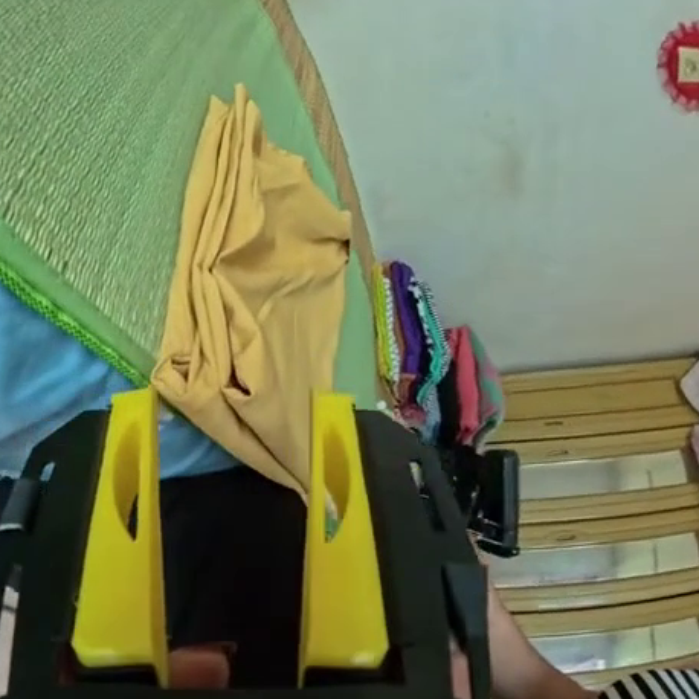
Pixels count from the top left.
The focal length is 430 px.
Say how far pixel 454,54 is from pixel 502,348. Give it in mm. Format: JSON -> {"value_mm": 1064}
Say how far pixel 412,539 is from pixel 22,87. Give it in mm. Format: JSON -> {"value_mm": 190}
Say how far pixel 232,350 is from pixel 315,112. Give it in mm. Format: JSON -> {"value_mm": 625}
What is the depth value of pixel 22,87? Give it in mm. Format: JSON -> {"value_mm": 112}
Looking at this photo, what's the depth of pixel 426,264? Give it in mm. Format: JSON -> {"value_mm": 1230}
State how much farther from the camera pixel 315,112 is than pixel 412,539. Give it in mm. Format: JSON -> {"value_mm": 606}
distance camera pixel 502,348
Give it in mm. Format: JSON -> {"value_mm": 1586}
